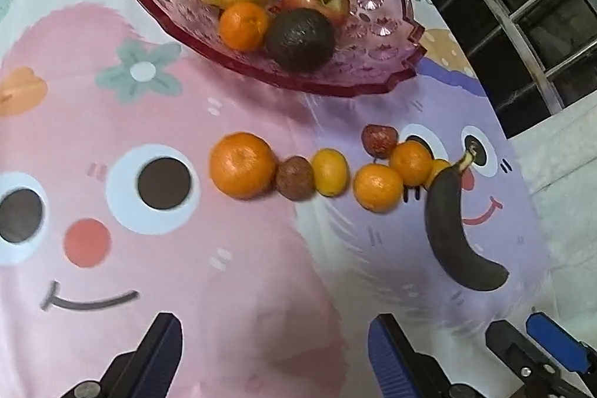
<question>With a dark bar growing down from the image's top, would the orange near 242,163 stay uncovered longer than the avocado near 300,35?</question>
<answer>Yes.</answer>
<question>Which direction, left or right, is a sideways-moving arm going if it passes over the orange near 242,163 before the tangerine near 379,184?</question>
<answer>Right.</answer>
<question>To crop the tangerine near 379,184 out of the photo while keeping the avocado, which edge should you trim from: top or bottom?</question>
<answer>Bottom.</answer>
